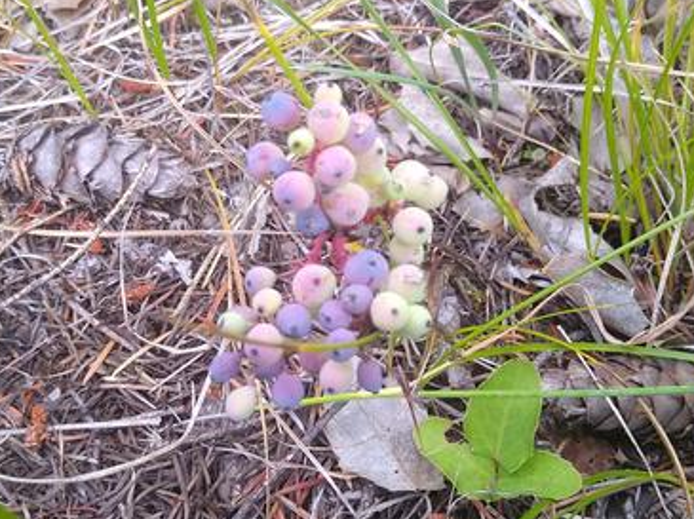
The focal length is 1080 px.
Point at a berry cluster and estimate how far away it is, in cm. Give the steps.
Position in the image: (350, 276)
Opposite edges: (293, 405), (362, 113)
Apparent size = sqrt((362 - 293)^2 + (405 - 113)^2) = 300 px
True size: about 8.2 cm
Distance = focal length * true size / apparent size = 1080 * 8.2 / 300 = 29.5 cm
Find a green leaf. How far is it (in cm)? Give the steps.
Position in the image: (506, 415)
Opposite edges: (497, 464), (518, 360)
Apparent size = sqrt((518 - 497)^2 + (464 - 360)^2) = 106 px
True size: about 3.2 cm
Distance = focal length * true size / apparent size = 1080 * 3.2 / 106 = 32.6 cm
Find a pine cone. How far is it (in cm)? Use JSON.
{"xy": [643, 405], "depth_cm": 34.9}
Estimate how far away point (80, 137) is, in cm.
42.2
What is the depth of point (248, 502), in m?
0.358
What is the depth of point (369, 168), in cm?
30.1
